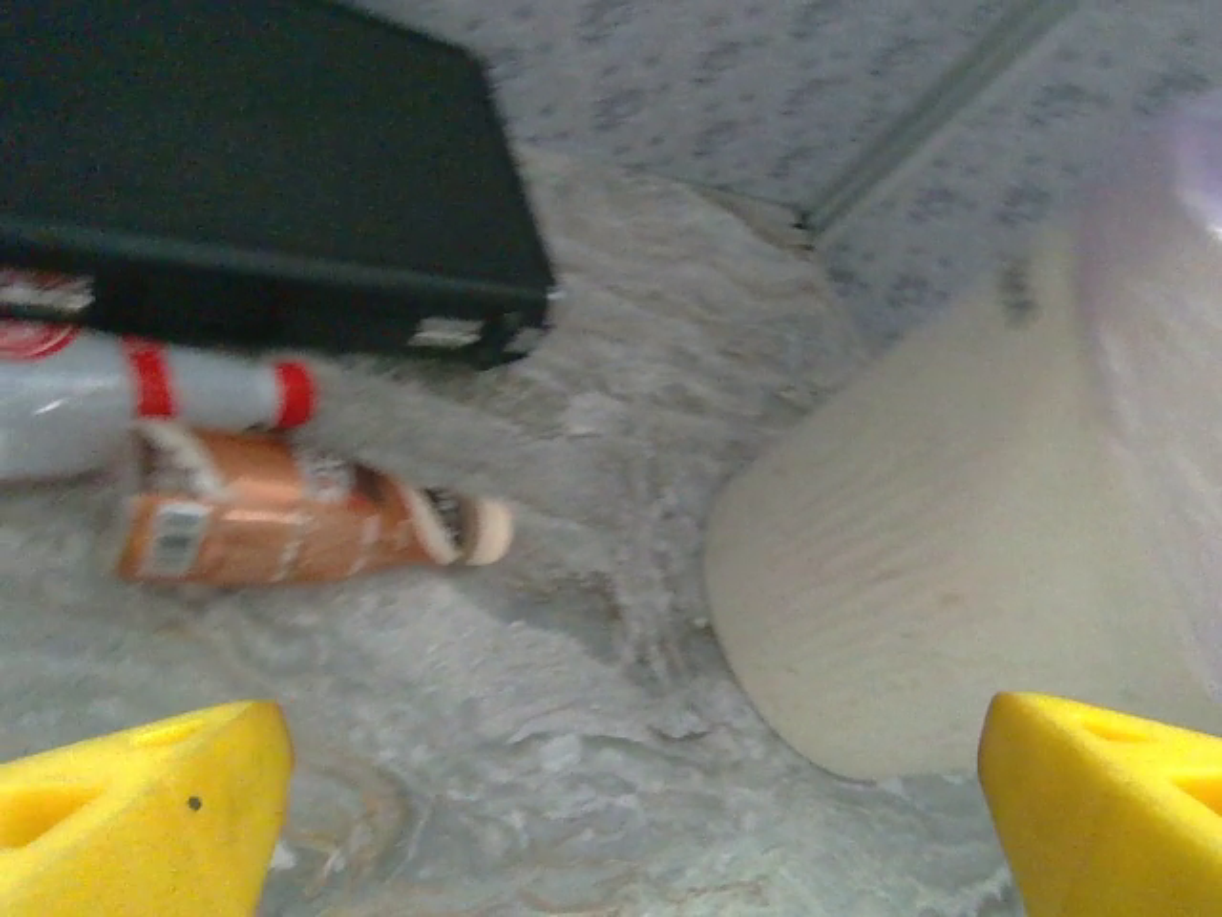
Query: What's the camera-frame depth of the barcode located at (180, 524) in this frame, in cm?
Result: 25.0
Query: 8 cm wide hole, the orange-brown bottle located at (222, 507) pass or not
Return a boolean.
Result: true
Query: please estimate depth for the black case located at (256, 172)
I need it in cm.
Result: 33.0
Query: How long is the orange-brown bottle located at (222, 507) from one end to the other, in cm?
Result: 16.1
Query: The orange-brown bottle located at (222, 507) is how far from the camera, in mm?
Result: 259
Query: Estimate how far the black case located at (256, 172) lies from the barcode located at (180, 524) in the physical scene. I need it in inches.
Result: 6.7
